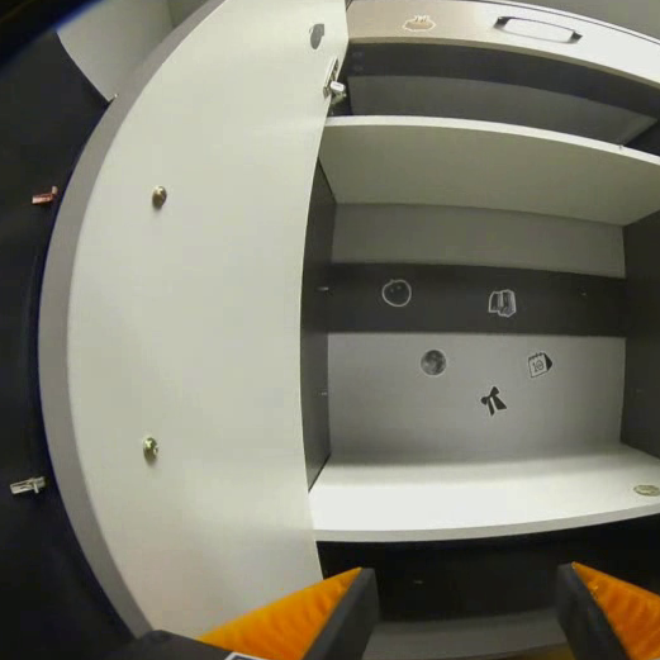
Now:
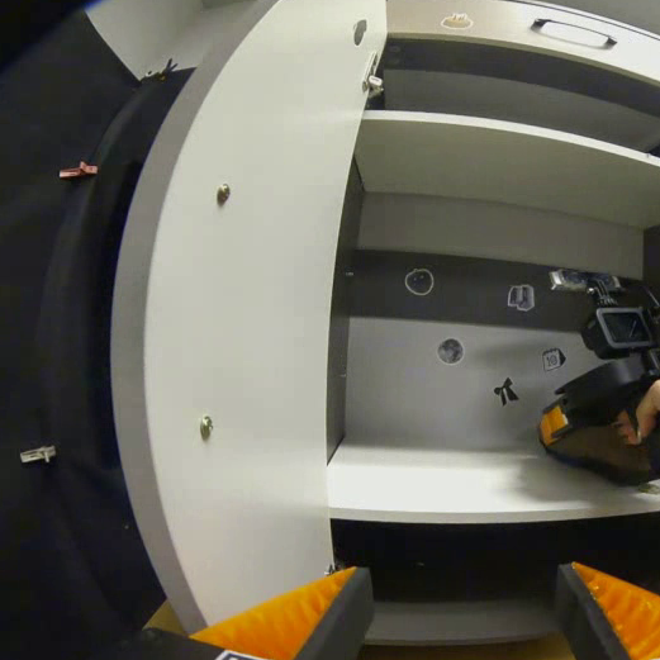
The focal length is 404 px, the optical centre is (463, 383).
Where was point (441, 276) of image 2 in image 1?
[418, 286]
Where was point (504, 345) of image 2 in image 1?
[488, 352]
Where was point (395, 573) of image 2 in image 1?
[393, 593]
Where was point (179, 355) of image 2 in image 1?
[115, 370]
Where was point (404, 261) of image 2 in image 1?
[380, 272]
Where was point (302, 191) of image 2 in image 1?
[257, 198]
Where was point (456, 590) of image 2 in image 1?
[457, 608]
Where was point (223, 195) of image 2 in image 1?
[159, 198]
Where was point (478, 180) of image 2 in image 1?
[449, 184]
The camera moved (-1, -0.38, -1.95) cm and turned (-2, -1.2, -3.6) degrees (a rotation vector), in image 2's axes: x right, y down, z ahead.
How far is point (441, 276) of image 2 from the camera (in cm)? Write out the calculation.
Same point in image 1: (418, 286)
Lens distortion: too large to triangulate
Depth ~ 62.6 cm
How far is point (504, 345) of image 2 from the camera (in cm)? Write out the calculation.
Same point in image 1: (488, 352)
Lens distortion: small
Without the rotation = (488, 352) rotated by (2, 1.2, 3.6) degrees = (499, 340)
Disparity in x = 499 - 504 = -5 px, too small to triangulate
Depth ~ 65.5 cm
